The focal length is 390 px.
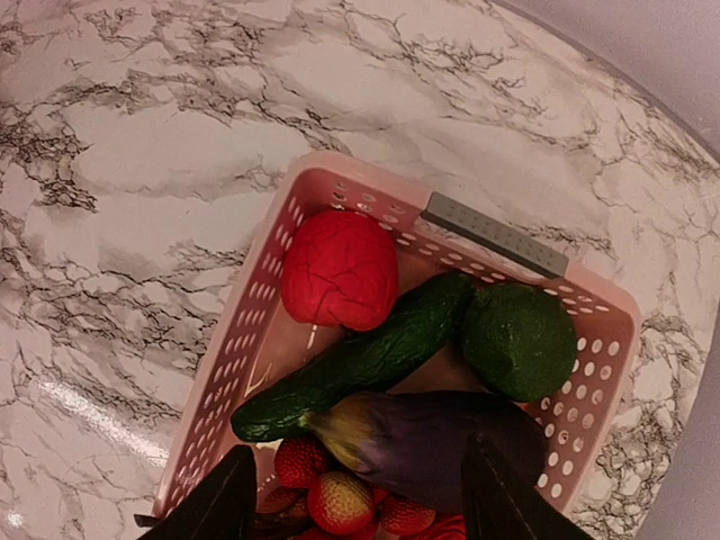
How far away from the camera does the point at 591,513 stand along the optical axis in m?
0.245

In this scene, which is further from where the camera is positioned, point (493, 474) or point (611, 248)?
point (611, 248)

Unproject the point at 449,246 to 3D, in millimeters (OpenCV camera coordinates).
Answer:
(54, -11, 209)

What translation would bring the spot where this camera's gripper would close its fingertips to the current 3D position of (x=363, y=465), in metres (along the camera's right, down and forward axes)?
(0.005, 0.041, 0.072)

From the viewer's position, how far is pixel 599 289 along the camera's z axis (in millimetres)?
178

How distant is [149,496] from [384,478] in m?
0.191

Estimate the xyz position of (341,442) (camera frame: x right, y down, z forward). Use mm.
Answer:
(-4, 82, 169)

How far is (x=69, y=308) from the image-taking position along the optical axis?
239 mm

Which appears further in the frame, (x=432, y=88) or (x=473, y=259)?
(x=432, y=88)

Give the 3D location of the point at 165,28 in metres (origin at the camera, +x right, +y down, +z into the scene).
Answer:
(-0.159, -0.206, 0.266)

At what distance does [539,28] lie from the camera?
28.6 centimetres

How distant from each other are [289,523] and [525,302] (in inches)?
7.23

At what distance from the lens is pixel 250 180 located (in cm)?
25.6

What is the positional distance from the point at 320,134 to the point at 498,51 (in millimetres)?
174

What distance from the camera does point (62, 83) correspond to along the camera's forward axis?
10.09 inches

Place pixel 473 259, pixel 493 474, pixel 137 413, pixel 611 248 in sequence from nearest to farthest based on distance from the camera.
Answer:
pixel 493 474 → pixel 473 259 → pixel 137 413 → pixel 611 248

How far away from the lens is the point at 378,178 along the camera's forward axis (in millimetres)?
175

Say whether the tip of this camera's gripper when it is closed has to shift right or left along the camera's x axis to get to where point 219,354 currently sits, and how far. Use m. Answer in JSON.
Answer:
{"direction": "left", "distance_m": 0.060}

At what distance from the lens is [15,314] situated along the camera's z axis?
9.24 inches

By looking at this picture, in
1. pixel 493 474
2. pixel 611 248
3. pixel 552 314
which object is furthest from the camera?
pixel 611 248

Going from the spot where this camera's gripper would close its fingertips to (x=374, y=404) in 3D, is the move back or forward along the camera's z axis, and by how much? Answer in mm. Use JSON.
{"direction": "forward", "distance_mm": 86}

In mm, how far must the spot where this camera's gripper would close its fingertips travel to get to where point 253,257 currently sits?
103

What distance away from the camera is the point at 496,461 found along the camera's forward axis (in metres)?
0.078

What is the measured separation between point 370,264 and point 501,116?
177mm

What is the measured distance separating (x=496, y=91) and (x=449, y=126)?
5.7 cm

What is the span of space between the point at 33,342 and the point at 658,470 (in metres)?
0.562

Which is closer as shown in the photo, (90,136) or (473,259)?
(473,259)
